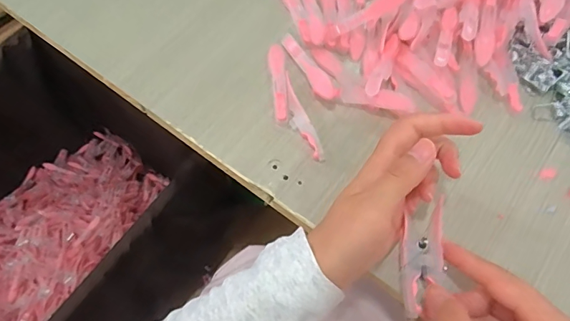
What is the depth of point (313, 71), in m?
0.34
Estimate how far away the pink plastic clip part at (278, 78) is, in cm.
35.2
